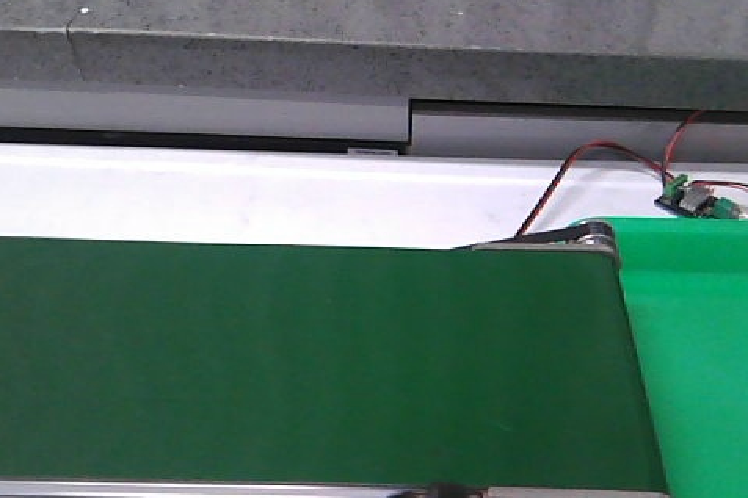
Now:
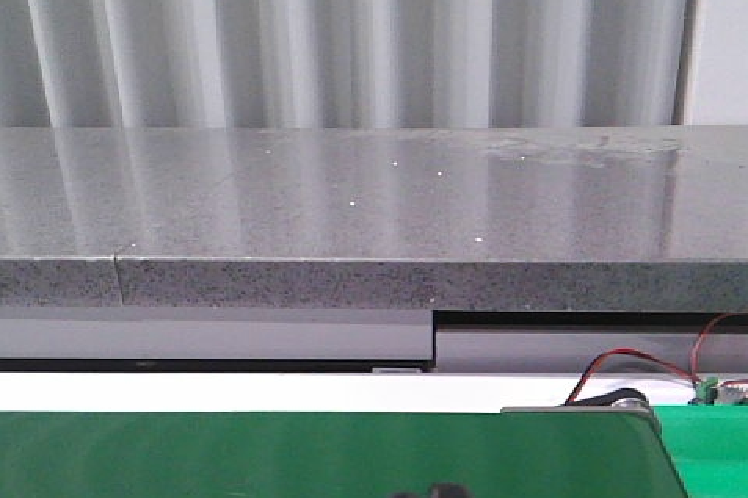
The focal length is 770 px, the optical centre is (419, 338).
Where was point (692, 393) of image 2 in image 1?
[660, 189]
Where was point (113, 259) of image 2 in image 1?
[65, 31]
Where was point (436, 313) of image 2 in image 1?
[413, 101]
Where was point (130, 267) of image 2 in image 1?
[85, 40]
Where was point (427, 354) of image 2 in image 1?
[403, 136]
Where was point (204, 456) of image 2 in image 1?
[194, 293]
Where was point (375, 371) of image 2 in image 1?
[350, 153]
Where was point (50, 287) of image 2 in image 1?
[2, 59]
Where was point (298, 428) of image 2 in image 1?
[281, 260]
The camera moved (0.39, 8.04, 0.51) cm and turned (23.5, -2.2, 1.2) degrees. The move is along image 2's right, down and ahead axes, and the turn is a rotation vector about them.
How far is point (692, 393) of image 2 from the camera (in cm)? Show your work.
In image 1: (660, 189)
Lens distortion: small
With the camera's turn undone = (660, 189) rotated by (-23.5, 2.2, -1.2) degrees = (695, 504)
Shift in y = 504 - 393 = 111 px
Pixels from centre = 504 - 338 = 166 px
Depth = (focal length * move down - pixels from centre * move ahead) / shift = (770 * 8.04 - 166 * 0.51) / 111 = (6190.8 - 84.66) / 111 = 6106.14 / 111 = 55.0 cm
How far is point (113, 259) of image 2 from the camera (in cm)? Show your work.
In image 1: (65, 31)
Lens distortion: small
With the camera's turn undone = (65, 31) rotated by (-23.5, 2.2, -1.2) degrees = (121, 370)
Shift in y = 370 - 259 = 111 px
Pixels from centre = 370 - 338 = 32 px
Depth = (focal length * move down - pixels from centre * move ahead) / shift = (770 * 8.04 - 32 * 0.51) / 111 = (6190.8 - 16.32) / 111 = 6174.48 / 111 = 55.6 cm
